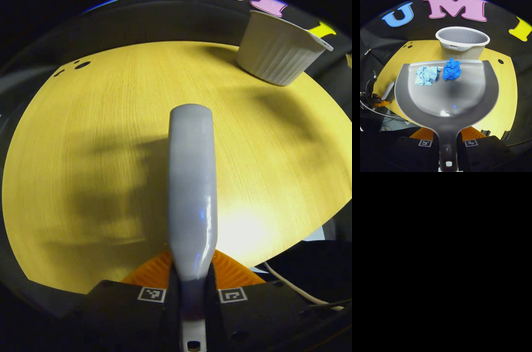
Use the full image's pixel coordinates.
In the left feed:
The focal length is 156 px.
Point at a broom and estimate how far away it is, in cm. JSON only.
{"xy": [192, 185], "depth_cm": 10.6}
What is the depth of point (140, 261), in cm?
14.5
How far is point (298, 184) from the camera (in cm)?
19.2
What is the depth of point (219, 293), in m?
0.06
